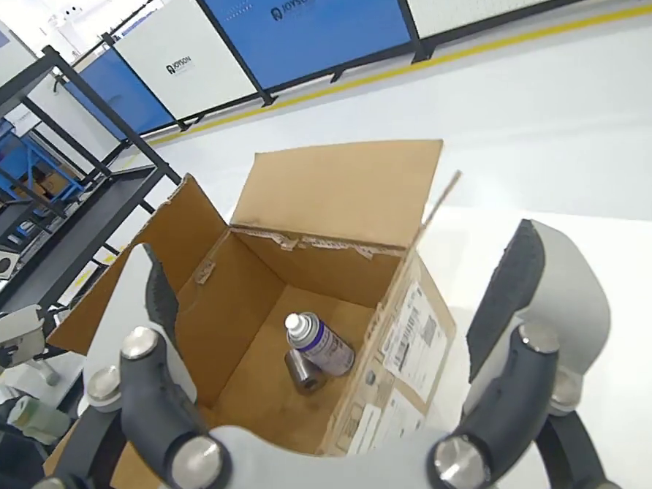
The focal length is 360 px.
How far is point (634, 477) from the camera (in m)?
0.27
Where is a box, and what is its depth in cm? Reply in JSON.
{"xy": [324, 231], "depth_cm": 40.9}
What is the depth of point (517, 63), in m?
1.83
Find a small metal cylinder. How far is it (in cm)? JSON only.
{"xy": [305, 373], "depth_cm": 44.8}
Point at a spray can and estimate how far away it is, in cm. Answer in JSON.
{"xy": [308, 335], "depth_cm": 40.2}
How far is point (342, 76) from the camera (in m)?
2.75
